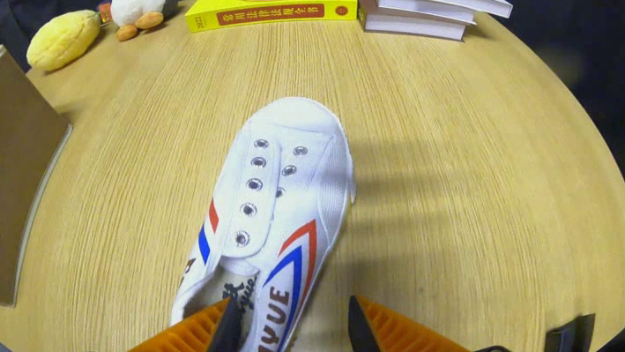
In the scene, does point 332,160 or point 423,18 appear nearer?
point 332,160

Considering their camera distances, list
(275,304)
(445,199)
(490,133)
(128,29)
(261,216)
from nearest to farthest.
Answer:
(275,304) → (261,216) → (445,199) → (490,133) → (128,29)

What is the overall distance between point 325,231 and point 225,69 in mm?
259

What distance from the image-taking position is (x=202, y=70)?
0.313 m

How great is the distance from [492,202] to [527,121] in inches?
6.10

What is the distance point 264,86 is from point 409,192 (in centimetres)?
19.1

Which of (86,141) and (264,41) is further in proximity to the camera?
(264,41)

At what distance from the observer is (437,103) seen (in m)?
0.276

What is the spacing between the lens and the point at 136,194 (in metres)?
0.217

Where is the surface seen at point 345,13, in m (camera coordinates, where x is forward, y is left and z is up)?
(0.366, -0.053, 0.277)

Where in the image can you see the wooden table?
(466, 211)

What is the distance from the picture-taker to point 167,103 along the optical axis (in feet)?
0.926

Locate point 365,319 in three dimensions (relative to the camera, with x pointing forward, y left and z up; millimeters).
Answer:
(116, -26, -75)

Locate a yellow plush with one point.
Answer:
(63,39)

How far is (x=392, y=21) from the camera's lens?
0.338 meters

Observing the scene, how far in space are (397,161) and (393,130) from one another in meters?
0.040

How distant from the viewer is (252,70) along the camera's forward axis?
30.8 cm

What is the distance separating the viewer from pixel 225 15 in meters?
0.355

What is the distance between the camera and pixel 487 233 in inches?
7.67

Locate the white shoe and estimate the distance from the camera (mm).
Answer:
[272, 228], 155 mm

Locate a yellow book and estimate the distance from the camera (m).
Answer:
(272, 3), 0.345 m
